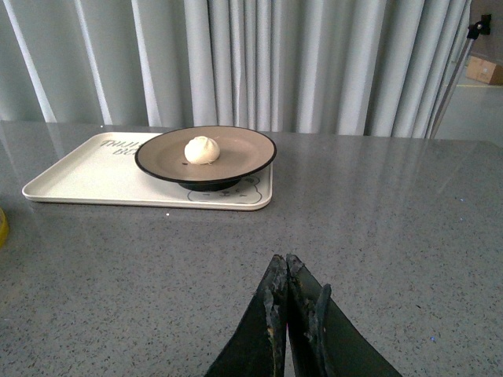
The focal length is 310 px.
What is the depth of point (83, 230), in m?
0.396
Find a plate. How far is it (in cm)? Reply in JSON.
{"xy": [247, 151], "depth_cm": 54.2}
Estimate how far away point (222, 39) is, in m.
0.619
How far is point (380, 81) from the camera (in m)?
0.655
